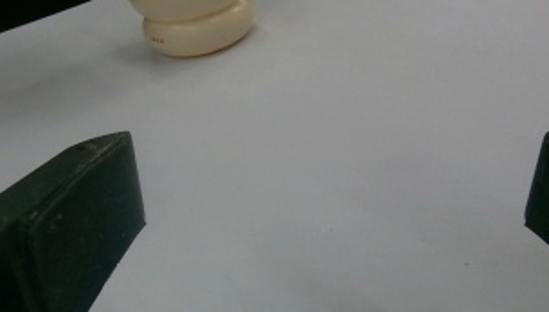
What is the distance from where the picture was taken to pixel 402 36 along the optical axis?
31.2 centimetres

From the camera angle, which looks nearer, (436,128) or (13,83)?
(436,128)

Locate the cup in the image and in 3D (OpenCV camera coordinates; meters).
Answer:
(189, 2), at (-0.066, -0.122, 0.319)

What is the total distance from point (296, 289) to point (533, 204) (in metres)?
0.102

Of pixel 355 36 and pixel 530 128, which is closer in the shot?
pixel 530 128

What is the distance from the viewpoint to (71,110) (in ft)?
1.062

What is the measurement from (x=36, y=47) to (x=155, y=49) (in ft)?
0.622

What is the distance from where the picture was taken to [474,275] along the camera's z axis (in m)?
0.145

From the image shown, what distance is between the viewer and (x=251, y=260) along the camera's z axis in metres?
0.175

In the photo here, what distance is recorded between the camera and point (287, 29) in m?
0.368

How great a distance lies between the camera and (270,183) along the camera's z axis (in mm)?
212

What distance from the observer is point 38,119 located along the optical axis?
324 millimetres

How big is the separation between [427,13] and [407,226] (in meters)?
0.244

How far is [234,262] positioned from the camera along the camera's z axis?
17.7cm

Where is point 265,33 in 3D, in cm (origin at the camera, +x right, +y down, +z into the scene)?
(-0.7, -11.5, 36.9)

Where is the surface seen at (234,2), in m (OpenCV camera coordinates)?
(-0.033, -0.133, 0.344)

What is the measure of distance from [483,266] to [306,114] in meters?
0.142

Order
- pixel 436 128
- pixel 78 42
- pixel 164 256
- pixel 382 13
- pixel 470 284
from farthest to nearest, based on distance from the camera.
pixel 78 42
pixel 382 13
pixel 436 128
pixel 164 256
pixel 470 284
